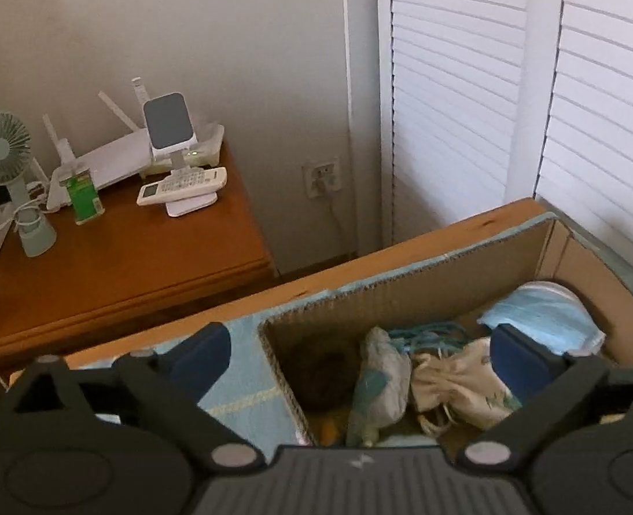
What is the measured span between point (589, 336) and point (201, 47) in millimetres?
729

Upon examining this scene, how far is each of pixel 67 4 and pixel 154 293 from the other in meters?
0.53

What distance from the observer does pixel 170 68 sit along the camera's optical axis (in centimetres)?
68.9

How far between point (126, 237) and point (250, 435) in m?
0.38

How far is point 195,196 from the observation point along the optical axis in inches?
22.80

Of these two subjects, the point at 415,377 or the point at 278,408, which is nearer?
the point at 415,377

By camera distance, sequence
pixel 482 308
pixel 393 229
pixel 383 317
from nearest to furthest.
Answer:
pixel 383 317
pixel 482 308
pixel 393 229

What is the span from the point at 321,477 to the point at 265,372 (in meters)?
0.25

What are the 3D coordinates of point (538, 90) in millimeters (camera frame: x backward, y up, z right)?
(-385, 174, 231)

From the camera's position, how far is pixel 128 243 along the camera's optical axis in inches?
21.11

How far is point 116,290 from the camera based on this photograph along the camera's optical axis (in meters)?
0.47

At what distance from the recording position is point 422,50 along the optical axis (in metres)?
0.64

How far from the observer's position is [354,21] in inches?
28.75

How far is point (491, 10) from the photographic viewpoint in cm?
44.4

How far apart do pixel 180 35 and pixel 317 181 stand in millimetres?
433

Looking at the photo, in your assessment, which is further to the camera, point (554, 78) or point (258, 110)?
point (258, 110)

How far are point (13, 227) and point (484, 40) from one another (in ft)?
2.56

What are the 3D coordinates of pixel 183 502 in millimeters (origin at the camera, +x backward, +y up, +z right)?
(-52, -35, -19)

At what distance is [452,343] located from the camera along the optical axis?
0.26m

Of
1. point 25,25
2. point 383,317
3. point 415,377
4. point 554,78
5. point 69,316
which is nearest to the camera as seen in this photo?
point 415,377

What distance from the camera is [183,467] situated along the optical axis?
0.06m

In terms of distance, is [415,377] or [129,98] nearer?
[415,377]

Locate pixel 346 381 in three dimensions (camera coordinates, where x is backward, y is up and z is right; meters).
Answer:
(-0.267, -0.079, 0.018)
